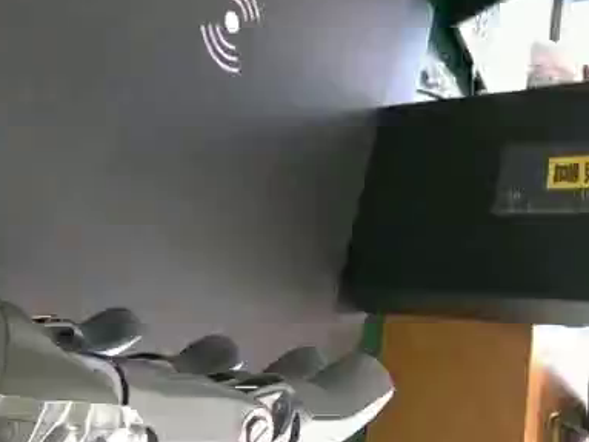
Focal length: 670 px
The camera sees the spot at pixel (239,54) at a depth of 34 cm.
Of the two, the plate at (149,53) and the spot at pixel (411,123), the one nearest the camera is the plate at (149,53).
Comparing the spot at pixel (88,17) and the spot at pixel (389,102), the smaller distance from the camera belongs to the spot at pixel (88,17).
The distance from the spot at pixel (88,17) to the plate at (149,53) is 4 cm.
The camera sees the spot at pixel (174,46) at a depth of 30 cm.
